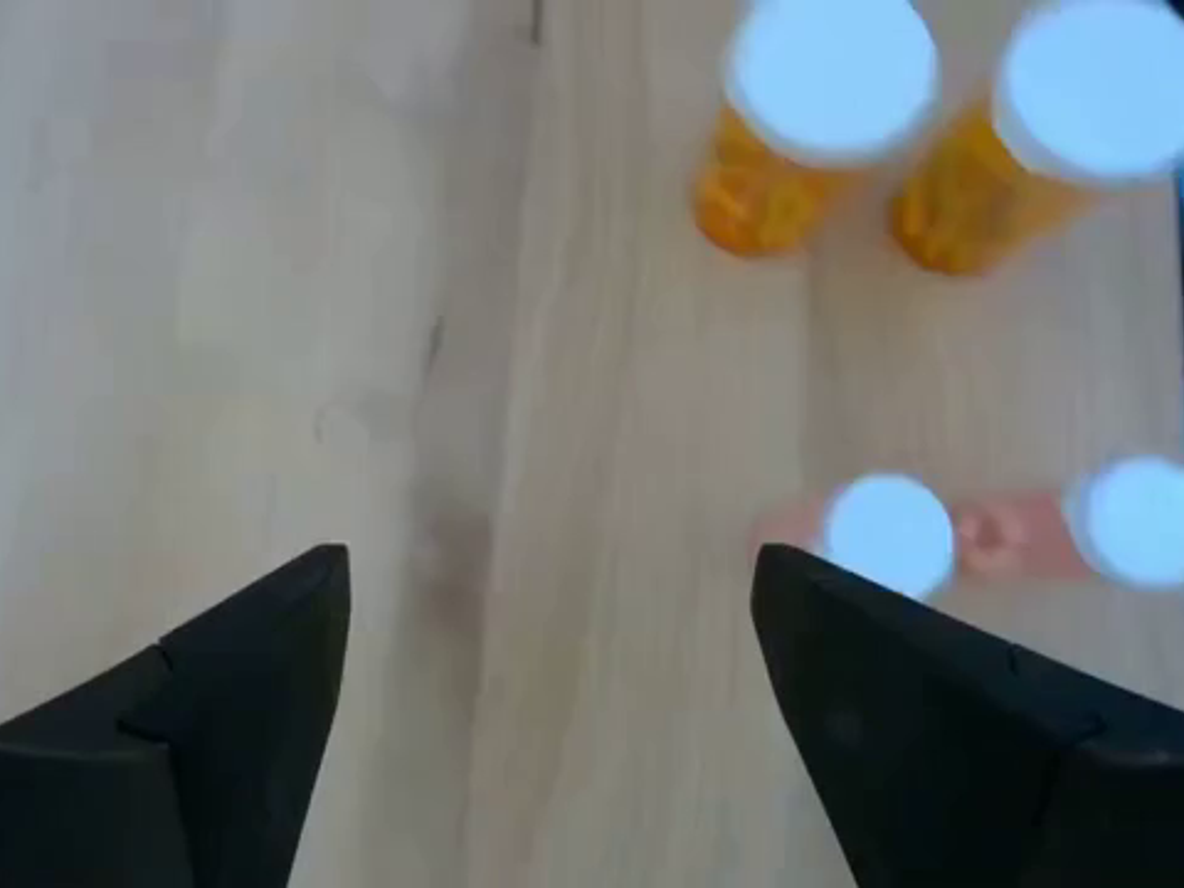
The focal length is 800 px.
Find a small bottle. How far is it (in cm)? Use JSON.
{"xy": [827, 62], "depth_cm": 18.0}
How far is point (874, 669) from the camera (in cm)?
7.6
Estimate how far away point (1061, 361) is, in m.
0.23
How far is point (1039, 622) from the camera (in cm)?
22.1
